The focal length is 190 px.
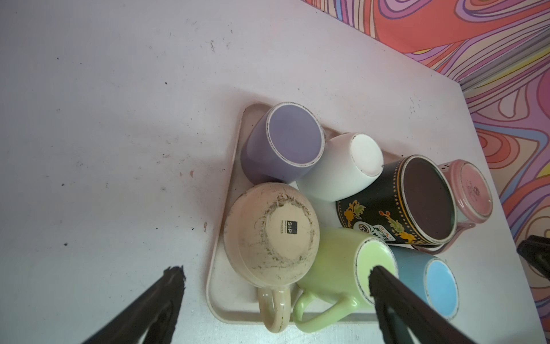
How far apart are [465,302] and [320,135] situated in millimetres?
444

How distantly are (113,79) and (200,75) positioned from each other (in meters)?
0.104

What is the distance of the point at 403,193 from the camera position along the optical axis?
0.211 m

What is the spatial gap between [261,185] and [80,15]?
307 millimetres

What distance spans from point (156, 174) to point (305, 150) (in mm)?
177

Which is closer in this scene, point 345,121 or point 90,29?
point 90,29

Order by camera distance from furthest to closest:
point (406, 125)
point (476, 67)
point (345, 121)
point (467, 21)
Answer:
point (476, 67)
point (467, 21)
point (406, 125)
point (345, 121)

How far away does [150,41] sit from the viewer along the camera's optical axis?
0.269 metres

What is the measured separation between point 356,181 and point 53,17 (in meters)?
0.403

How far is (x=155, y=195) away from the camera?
0.723 ft

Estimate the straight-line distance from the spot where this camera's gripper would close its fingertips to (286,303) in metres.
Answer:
0.110

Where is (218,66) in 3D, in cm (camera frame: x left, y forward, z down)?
(9.1, 30.1, -14.9)

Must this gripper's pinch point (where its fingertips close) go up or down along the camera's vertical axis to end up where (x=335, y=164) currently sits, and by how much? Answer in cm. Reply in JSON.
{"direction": "up", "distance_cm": 5.5}

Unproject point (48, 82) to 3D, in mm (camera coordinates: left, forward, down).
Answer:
(250, 210, -88)

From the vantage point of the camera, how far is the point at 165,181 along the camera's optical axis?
229 millimetres

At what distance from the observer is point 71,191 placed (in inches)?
7.60

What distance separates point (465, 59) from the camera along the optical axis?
0.617m

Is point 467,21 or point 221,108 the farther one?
point 467,21

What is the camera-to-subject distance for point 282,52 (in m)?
0.366

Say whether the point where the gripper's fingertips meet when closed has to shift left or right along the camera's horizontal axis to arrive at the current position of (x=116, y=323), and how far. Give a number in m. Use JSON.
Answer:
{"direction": "left", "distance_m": 0.051}

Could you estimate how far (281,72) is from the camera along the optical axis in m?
0.350

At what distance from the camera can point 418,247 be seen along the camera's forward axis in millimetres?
276

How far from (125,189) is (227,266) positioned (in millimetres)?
139

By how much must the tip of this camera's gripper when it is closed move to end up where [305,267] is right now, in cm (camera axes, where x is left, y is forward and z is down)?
(-2.7, 8.2, 3.3)

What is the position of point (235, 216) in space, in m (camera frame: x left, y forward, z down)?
(0.039, 0.180, 0.041)

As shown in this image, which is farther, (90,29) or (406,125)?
(406,125)

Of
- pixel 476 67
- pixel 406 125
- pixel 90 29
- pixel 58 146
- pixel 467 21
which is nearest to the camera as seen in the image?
pixel 58 146
